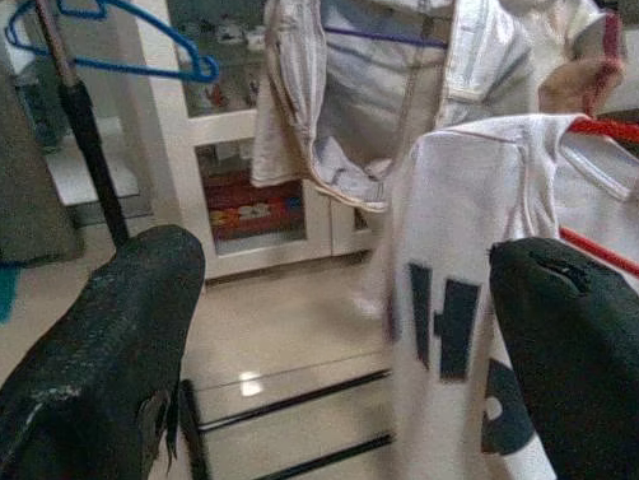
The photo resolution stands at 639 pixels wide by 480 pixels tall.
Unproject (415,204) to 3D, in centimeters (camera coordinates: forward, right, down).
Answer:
(38.6, 7.1, -2.6)

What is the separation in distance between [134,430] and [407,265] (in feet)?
1.145

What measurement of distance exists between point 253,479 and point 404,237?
709 millimetres

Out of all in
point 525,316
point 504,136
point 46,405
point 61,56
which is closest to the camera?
point 46,405

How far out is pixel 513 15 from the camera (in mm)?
610

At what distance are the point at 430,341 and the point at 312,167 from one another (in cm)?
30.2

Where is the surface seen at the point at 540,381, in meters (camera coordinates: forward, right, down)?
(0.085, 0.036, 0.023)

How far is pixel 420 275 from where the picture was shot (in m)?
0.401

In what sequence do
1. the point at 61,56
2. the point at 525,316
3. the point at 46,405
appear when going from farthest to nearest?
the point at 61,56 → the point at 525,316 → the point at 46,405

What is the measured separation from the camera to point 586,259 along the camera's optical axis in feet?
0.276

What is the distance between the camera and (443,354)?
398mm

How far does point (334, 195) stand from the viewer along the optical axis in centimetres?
66.0

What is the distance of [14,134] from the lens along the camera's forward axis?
1177mm

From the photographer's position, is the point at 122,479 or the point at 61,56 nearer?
the point at 122,479

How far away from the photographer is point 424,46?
0.613 metres

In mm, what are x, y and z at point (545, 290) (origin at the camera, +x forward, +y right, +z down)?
(82, 35, 8)

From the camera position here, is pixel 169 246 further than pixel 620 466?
Yes

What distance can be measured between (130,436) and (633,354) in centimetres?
6.5

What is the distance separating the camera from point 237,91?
3.682 feet

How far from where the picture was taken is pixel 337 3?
62.1cm

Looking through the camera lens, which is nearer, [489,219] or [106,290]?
[106,290]

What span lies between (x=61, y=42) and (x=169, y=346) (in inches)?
22.14

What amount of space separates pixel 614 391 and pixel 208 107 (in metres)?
1.118
